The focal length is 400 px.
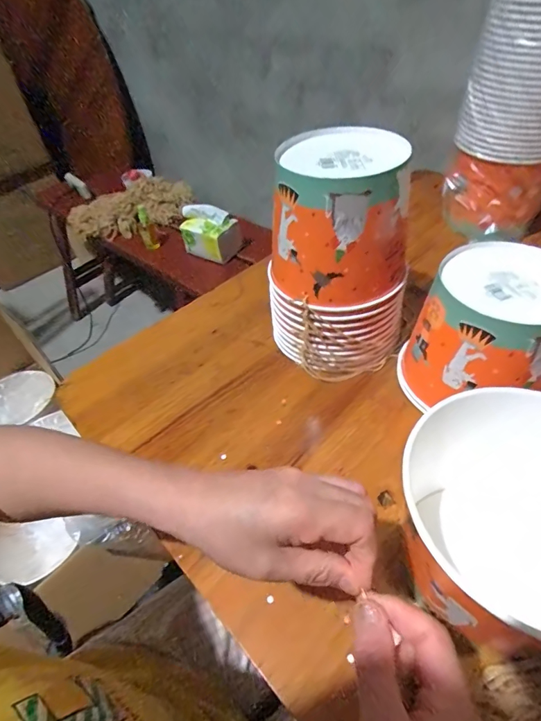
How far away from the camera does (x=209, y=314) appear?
59.4 centimetres

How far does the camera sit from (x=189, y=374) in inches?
20.55

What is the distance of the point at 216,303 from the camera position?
2.019 feet

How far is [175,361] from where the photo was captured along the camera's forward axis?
53.7 cm

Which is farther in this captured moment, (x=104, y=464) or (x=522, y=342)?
(x=522, y=342)

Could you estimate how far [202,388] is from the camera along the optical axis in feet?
1.66

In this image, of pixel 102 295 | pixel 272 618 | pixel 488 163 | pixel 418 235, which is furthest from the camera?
pixel 102 295

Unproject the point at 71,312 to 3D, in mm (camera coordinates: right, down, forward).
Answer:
(-865, -209, 1752)

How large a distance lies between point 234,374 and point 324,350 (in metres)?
0.12

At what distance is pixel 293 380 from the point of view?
50.3 centimetres

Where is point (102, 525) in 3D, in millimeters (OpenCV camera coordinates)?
(-257, 253, 618)

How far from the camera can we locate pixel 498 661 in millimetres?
296

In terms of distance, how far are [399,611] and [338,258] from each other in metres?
0.30

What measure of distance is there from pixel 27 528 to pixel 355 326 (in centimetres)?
64.8

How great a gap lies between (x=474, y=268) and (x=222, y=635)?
492mm

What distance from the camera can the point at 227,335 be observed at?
565mm

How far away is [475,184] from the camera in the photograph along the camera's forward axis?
62.7 centimetres

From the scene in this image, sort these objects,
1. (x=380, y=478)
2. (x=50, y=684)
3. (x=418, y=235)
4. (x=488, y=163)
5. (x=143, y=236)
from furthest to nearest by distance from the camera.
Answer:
(x=143, y=236), (x=418, y=235), (x=488, y=163), (x=380, y=478), (x=50, y=684)

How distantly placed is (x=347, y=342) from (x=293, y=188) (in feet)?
0.60

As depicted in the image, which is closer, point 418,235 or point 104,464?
point 104,464

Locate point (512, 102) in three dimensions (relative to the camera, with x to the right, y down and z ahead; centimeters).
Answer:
(32.6, -34.8, 54.5)

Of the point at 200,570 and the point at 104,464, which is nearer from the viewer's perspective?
the point at 104,464

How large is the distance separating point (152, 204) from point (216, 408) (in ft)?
3.16
